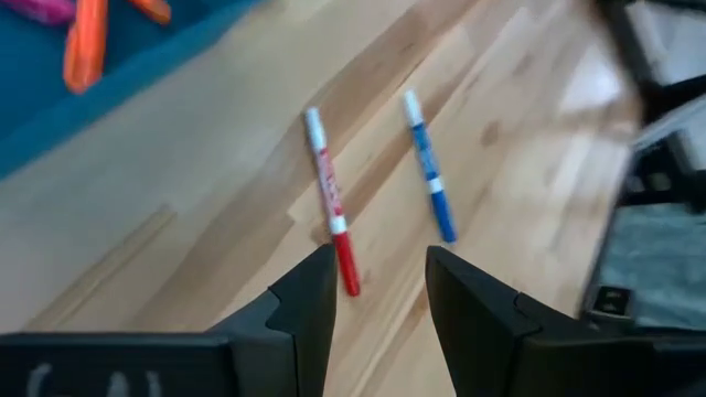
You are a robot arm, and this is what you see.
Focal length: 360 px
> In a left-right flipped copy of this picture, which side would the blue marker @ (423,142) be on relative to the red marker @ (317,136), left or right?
left
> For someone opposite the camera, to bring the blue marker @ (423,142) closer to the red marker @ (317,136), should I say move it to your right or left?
right
